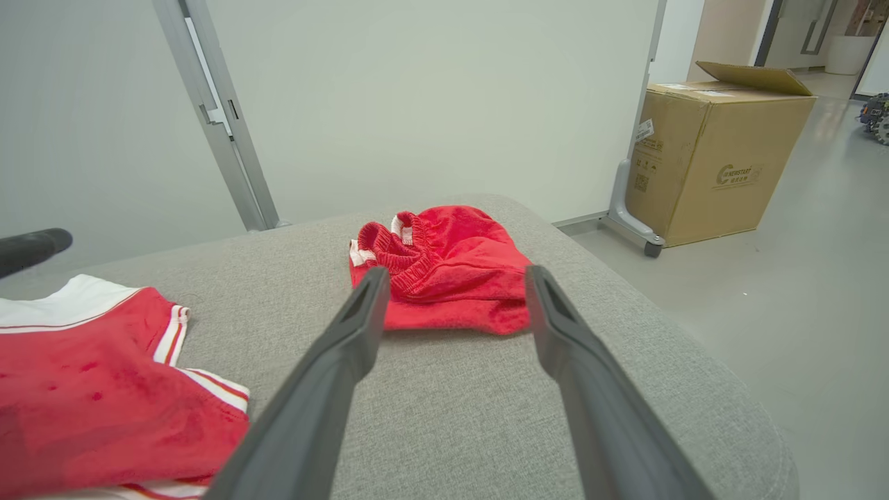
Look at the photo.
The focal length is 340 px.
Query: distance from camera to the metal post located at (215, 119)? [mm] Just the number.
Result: 585
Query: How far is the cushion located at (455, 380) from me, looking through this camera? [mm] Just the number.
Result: 236
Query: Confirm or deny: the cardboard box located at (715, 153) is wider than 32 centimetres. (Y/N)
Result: Y.
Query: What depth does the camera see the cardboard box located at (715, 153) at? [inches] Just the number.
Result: 32.9
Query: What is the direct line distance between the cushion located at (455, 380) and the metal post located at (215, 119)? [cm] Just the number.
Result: 62.3
